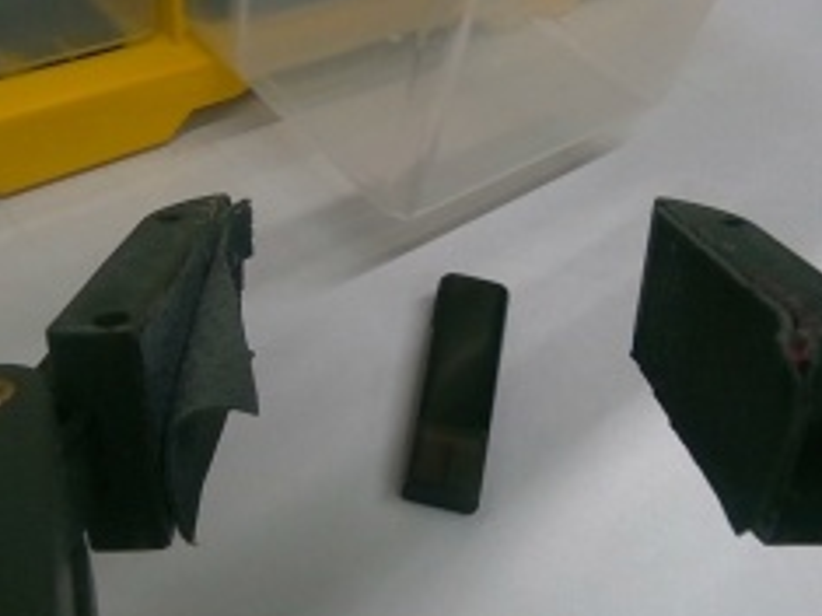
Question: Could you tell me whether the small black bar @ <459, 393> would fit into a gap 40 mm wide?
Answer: yes

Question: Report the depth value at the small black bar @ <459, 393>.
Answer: Roughly 17.0 cm.

